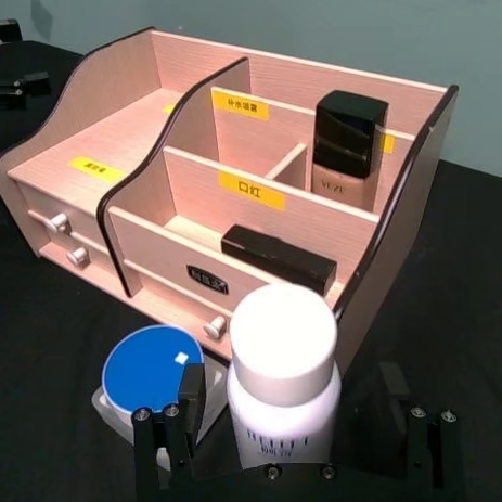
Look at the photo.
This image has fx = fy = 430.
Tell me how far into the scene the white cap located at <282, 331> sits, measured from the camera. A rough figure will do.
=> Close to 6 inches.
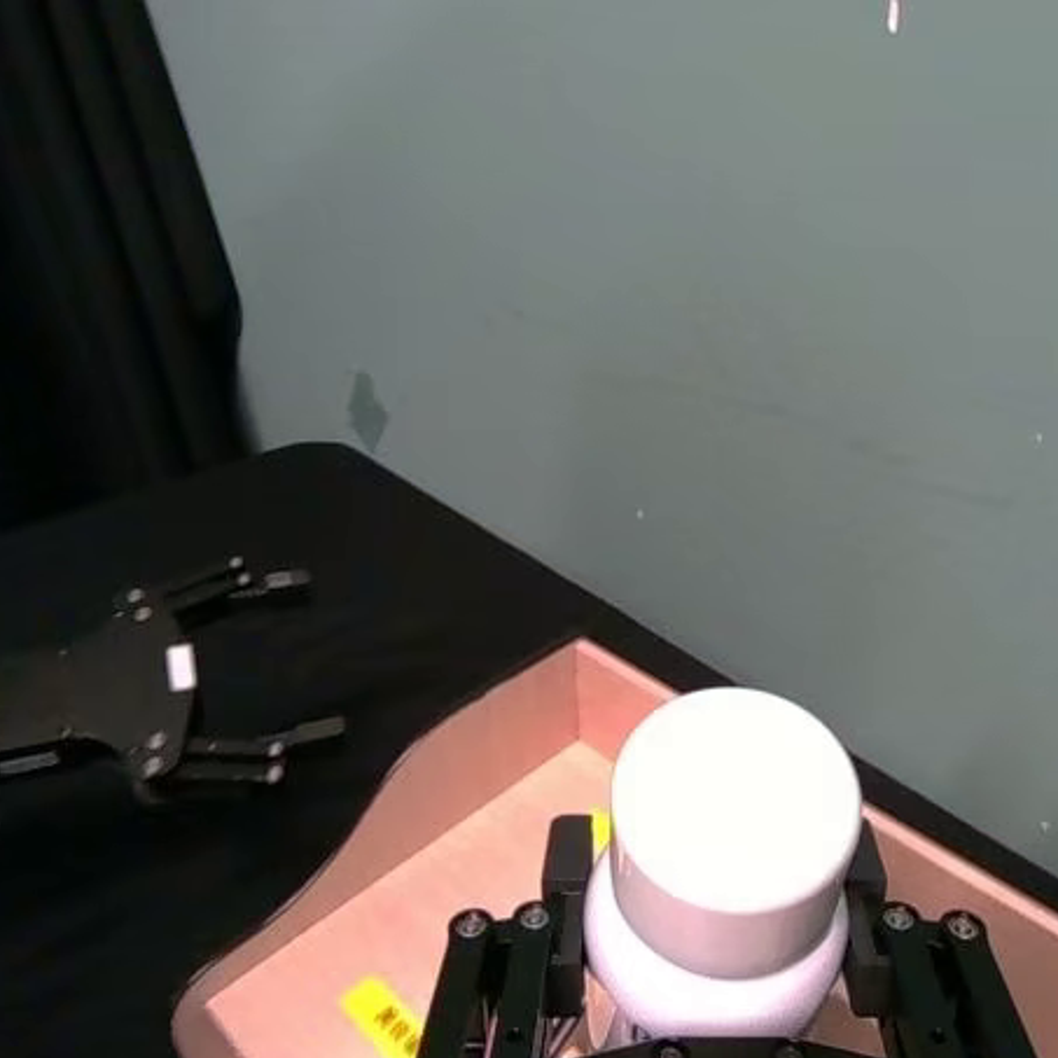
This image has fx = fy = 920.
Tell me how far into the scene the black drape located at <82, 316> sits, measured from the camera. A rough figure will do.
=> Close to 34 inches.
